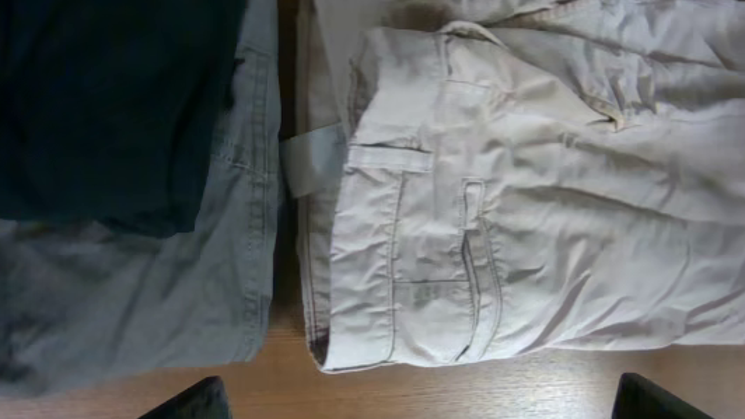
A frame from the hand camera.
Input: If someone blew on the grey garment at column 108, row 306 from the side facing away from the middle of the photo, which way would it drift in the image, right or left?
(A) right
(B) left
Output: (A) right
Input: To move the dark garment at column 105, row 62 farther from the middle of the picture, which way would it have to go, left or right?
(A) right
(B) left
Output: (B) left
